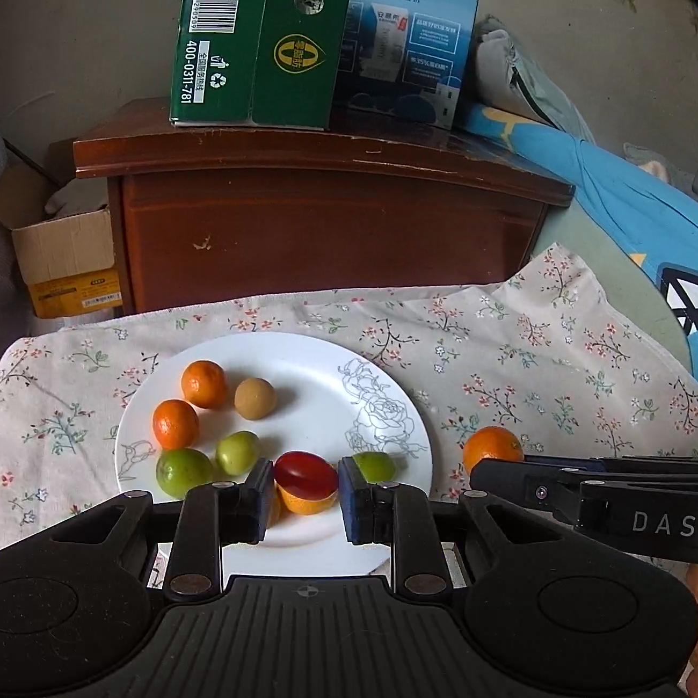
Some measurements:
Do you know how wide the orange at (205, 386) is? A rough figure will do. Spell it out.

three centimetres

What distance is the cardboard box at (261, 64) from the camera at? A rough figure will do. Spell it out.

twenty-one centimetres

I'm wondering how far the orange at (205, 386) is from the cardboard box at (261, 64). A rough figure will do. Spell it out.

twenty-three centimetres

